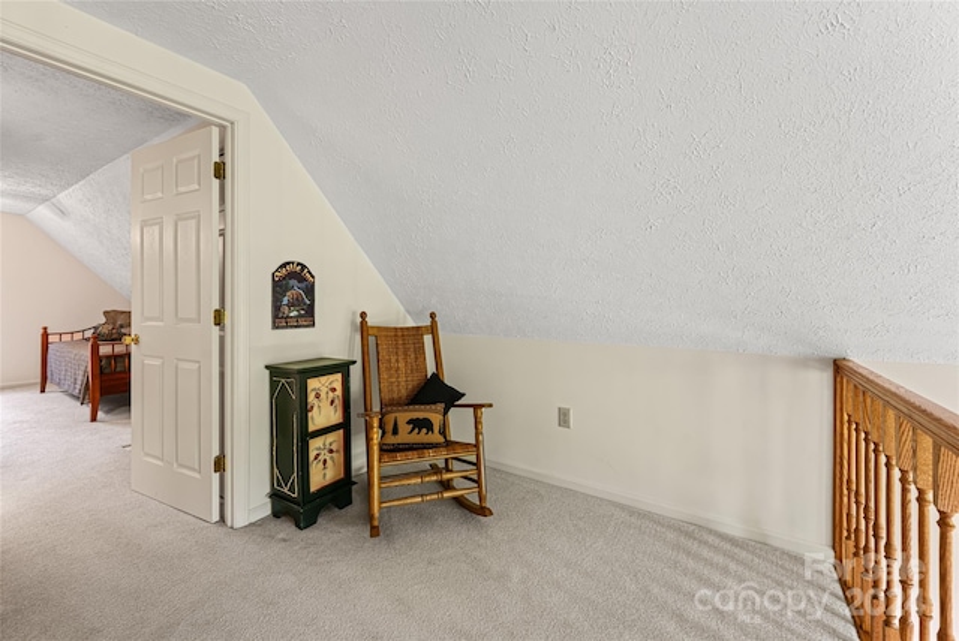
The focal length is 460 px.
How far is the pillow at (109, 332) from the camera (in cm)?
562.5
